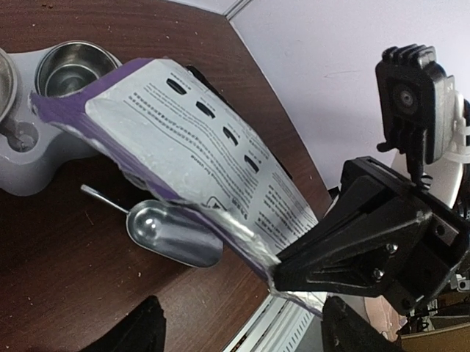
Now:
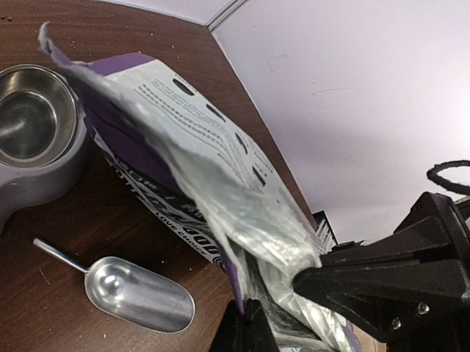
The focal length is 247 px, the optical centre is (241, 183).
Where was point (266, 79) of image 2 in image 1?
[281, 63]
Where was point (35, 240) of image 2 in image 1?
[83, 186]
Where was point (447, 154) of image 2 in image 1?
hidden
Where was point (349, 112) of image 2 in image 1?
[359, 93]
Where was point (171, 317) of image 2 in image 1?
[203, 254]
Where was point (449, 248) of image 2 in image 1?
on the gripper
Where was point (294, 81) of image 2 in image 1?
[308, 65]
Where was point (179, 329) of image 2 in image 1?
[211, 264]
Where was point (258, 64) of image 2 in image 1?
[274, 50]
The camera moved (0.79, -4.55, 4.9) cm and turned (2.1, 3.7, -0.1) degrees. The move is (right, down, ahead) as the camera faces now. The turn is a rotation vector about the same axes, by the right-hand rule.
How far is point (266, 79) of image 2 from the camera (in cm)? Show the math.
In image 1: (281, 63)
Lens distortion: too large to triangulate
Estimated depth ≈ 69.2 cm
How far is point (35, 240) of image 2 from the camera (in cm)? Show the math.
In image 1: (83, 186)
Lens distortion: too large to triangulate
Estimated depth ≈ 18.3 cm
